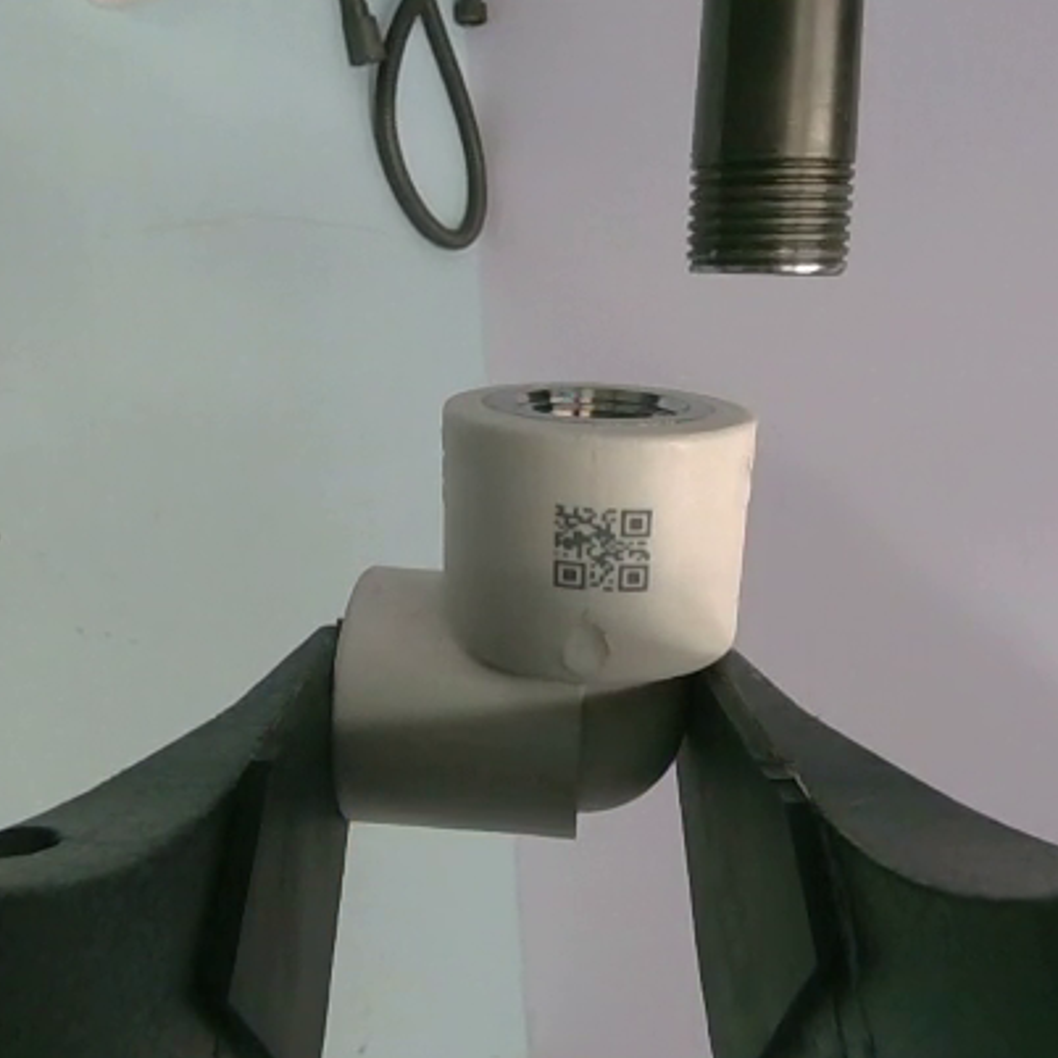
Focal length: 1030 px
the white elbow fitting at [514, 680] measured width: 5 centimeters
